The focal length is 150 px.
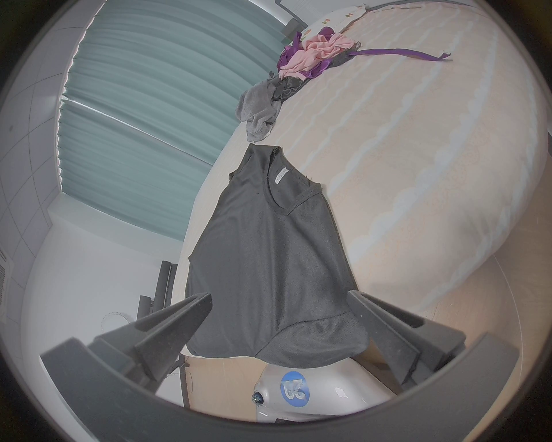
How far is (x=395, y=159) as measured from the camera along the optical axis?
11.3 cm

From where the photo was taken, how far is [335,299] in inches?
4.59

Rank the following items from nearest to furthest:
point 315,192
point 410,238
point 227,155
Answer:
point 410,238 < point 315,192 < point 227,155

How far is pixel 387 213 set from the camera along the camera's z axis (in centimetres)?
10.9

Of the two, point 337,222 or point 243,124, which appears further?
point 243,124

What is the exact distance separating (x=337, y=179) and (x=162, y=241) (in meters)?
2.96

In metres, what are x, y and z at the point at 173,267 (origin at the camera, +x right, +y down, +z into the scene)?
(-1.677, 0.763, 2.082)

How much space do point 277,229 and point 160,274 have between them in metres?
2.59

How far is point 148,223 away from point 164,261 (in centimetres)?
70.8

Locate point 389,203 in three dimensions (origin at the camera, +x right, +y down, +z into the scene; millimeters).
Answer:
(99, -16, 110)

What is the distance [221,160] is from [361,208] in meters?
1.09

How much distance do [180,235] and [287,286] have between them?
9.444 feet

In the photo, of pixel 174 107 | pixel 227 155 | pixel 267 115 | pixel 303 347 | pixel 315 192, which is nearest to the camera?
pixel 303 347

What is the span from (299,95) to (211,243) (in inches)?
20.66

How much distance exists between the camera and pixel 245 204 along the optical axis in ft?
1.08

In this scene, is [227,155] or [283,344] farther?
[227,155]

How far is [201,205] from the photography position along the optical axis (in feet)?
3.02

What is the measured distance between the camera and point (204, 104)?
3.849 feet

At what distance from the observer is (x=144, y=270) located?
178.1 cm

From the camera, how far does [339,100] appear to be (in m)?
0.21

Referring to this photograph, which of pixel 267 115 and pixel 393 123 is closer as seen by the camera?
pixel 393 123

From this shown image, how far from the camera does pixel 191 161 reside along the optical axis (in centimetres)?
158.1

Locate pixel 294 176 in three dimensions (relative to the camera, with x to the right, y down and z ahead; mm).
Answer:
(30, -70, 230)
